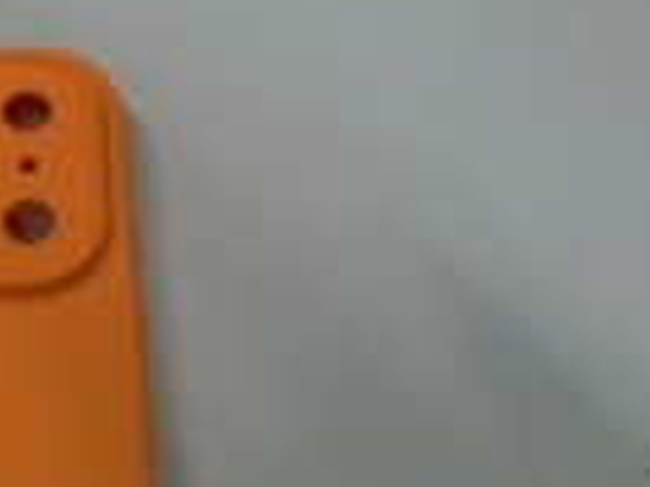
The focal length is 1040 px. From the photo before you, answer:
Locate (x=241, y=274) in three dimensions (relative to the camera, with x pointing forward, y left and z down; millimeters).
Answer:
(166, 13, 5)

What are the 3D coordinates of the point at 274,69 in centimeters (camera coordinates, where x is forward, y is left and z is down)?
(18.8, 0.9, -3.1)

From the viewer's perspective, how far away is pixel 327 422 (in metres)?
0.156

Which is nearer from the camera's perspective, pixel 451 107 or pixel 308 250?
pixel 308 250

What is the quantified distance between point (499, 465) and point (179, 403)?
0.152 ft

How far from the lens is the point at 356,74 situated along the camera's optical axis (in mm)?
191

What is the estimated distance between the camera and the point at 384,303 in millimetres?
169

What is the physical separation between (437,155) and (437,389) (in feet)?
0.141

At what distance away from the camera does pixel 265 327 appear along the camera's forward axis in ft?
0.533

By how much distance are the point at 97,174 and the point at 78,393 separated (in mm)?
35

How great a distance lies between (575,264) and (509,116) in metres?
0.029

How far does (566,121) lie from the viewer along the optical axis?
7.64 inches

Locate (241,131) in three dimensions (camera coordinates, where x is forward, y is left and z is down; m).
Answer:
(0.180, 0.015, -0.019)

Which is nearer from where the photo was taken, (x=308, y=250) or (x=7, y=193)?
(x=7, y=193)

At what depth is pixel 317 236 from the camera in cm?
17.3

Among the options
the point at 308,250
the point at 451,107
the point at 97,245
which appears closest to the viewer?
the point at 97,245

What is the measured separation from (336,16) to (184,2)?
0.028 meters

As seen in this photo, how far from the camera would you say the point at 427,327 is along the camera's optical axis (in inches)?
6.62

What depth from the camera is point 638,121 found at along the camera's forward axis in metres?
0.197

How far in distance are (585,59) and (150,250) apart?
8.8cm

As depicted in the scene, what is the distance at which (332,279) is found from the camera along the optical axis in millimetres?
169

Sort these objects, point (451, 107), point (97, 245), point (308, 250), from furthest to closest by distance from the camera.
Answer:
point (451, 107), point (308, 250), point (97, 245)
